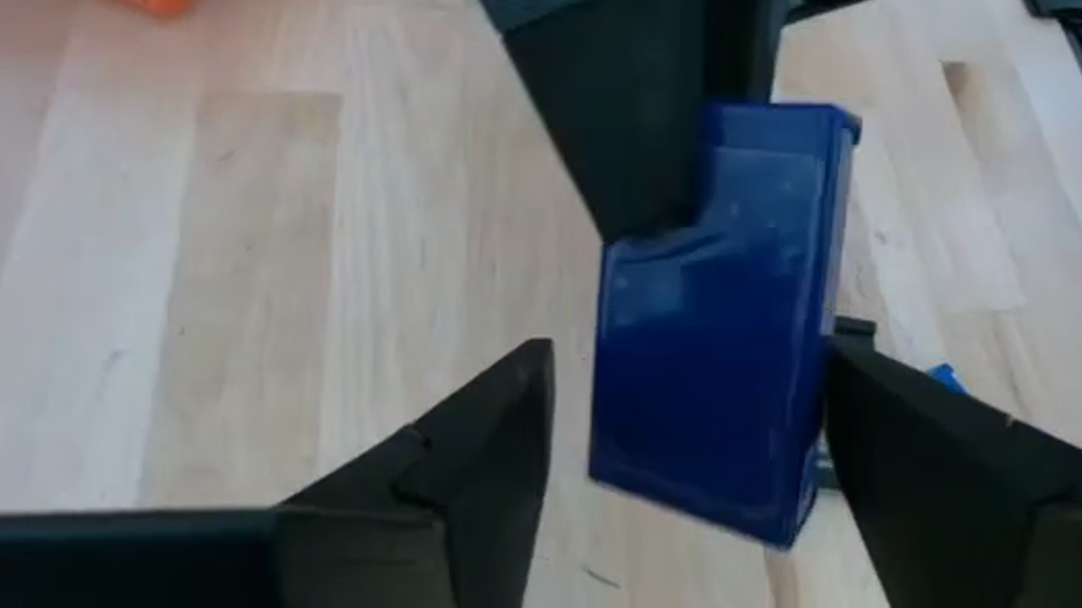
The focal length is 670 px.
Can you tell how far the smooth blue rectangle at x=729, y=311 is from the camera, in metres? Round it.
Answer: The depth is 0.09 m.
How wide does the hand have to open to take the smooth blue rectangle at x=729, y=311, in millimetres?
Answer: 31 mm wide.
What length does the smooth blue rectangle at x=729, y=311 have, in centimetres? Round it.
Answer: Somewhere around 6 cm.
